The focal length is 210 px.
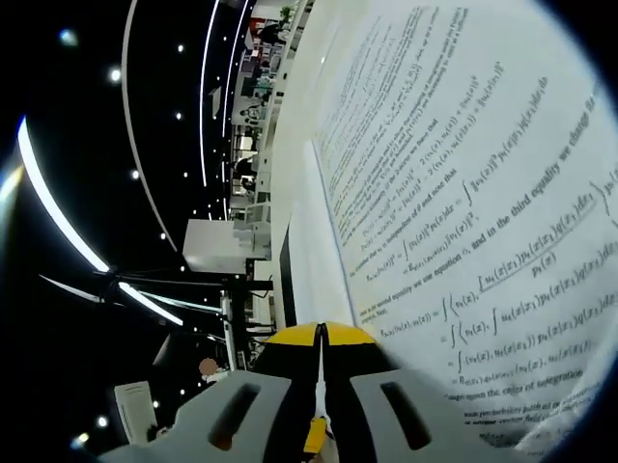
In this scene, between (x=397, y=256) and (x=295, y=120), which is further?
(x=295, y=120)

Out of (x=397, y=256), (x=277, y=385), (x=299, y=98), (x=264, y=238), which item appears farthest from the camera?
(x=264, y=238)

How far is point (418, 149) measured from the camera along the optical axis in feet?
0.20

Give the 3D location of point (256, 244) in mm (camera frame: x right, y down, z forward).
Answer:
(-1273, 185, 4126)

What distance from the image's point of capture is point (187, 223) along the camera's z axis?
4.28 metres

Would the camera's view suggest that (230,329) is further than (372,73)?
Yes

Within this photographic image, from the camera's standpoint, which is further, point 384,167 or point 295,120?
point 295,120

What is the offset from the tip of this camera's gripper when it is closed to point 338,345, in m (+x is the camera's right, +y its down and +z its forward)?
(0.006, -0.011, -0.042)

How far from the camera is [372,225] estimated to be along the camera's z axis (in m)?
0.09

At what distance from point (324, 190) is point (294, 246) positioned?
14.1cm

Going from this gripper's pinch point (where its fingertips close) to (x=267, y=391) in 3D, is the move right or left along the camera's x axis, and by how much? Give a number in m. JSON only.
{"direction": "left", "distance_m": 0.020}

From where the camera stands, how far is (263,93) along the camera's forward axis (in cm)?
436.0

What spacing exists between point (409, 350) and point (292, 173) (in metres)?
0.34

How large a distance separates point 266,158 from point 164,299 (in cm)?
238.1

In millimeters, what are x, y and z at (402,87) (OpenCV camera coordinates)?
(36, -64, 65)

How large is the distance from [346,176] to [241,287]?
543 millimetres

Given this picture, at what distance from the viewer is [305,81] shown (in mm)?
315

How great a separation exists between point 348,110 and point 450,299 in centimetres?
12.4

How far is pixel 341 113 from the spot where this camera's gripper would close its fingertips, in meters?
0.15

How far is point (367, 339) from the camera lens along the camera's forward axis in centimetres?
8.6

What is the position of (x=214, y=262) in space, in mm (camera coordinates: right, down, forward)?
(-2370, 630, 4267)

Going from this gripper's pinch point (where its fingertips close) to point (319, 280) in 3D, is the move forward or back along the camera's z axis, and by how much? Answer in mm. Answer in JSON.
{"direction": "forward", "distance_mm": 37}

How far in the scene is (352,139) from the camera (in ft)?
0.36

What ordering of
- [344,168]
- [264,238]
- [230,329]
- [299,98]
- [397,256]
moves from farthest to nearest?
[264,238] → [230,329] → [299,98] → [344,168] → [397,256]

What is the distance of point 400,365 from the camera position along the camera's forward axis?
6.4cm

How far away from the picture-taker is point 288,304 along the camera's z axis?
339 mm

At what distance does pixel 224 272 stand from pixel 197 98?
14.609 ft
